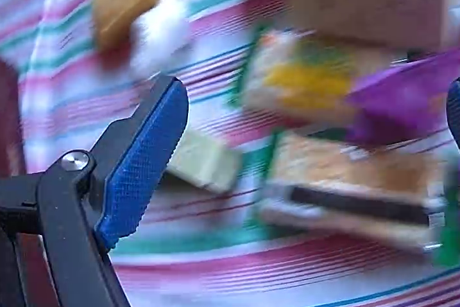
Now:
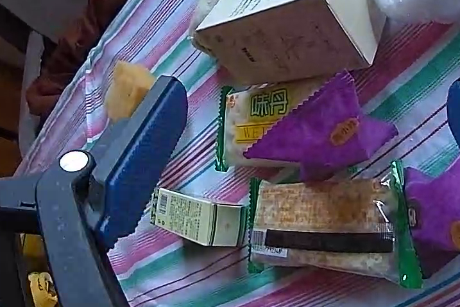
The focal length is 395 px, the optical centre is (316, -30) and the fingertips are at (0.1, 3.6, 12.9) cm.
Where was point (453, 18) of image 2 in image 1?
out of view
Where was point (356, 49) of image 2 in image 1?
[440, 33]
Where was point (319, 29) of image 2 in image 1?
[426, 2]
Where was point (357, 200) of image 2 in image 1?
[418, 171]
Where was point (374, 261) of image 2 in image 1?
[424, 233]
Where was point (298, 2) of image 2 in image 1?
out of view
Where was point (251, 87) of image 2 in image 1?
[294, 32]
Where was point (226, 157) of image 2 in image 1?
[244, 96]
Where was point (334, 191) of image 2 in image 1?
[389, 157]
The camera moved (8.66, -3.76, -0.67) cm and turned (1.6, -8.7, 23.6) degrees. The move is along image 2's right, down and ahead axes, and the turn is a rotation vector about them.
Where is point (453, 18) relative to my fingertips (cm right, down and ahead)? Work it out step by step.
In image 1: out of view, so can't triangulate
Depth: about 18.8 cm
Right of the camera: about 6.9 cm
Down from the camera: about 2.4 cm
Offset = (right, down, depth) - fingertips = (6.9, 2.4, 18.8) - (0.1, 3.6, 12.9) = (6.8, -1.2, 5.9) cm
Between the fingers? no
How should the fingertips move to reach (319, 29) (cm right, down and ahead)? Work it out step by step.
In image 1: (426, 2)
Lens distortion: small
Corrected for the turn = (426, 2) rotated by (-1.6, 8.7, -23.6) degrees = (499, -47)
Shift in x = 499 - 319 = 180 px
Pixels from centre = 499 - 316 = 183 px
Depth = (focal length * move right - pixels from centre * move ahead) / shift = (395 * 8.66 - 183 * (-0.67)) / 180 = (3420.7 - (-122.61)) / 180 = 3543.31 / 180 = 19.7 cm
Right of the camera = (x - centre x) * depth / focal length = (319 - 316) * 19.7 / 395 = 0.1 cm
Down from the camera = (y - centre y) * depth / focal length = (29 - (-30)) * 19.7 / 395 = 2.9 cm
Offset = (right, down, depth) - fingertips = (0.1, 2.9, 19.7) - (0.1, 3.6, 12.9) = (0.0, -0.7, 6.8) cm
Between the fingers? no
